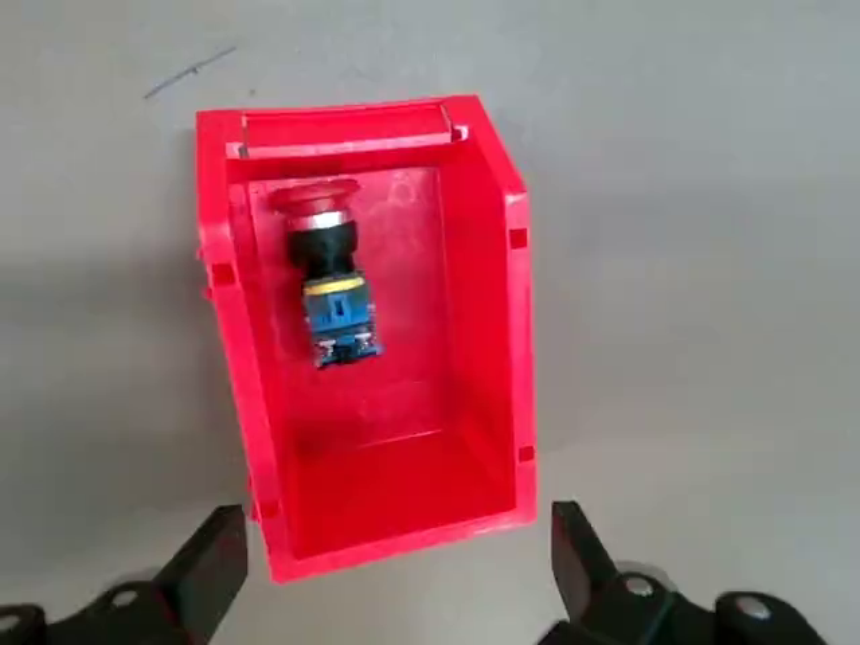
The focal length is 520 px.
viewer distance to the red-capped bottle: 21.9 cm
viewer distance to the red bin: 21.5 cm
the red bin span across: 10.9 cm
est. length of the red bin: 18.1 cm
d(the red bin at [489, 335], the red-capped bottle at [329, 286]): 7.0 cm
